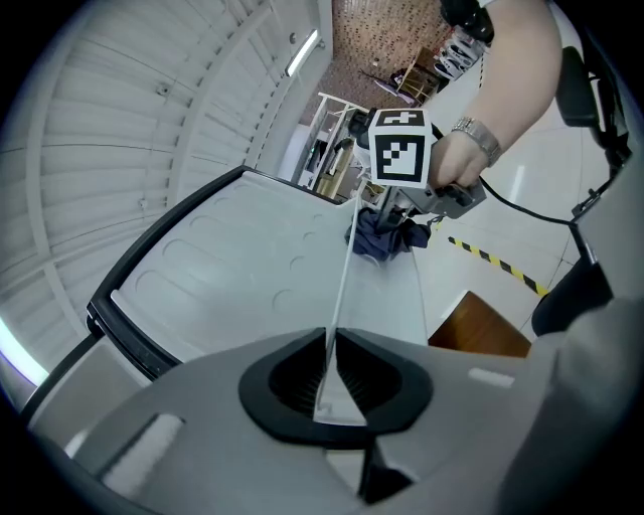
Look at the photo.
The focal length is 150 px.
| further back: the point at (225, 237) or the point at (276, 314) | point at (225, 237) |
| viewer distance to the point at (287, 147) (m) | 3.1 |
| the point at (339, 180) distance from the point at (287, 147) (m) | 1.6 |
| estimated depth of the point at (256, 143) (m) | 2.5 |
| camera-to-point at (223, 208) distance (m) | 0.2 |
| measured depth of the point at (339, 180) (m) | 2.7 |
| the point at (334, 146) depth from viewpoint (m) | 2.5 |
